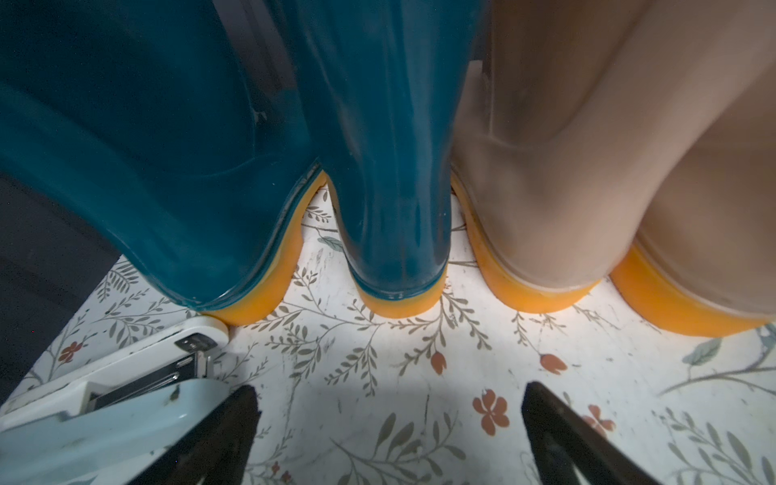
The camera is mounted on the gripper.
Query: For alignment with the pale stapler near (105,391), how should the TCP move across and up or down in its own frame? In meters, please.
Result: Left: 0.141 m / down: 0.035 m
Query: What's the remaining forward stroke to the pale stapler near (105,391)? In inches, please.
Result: 1.1 in
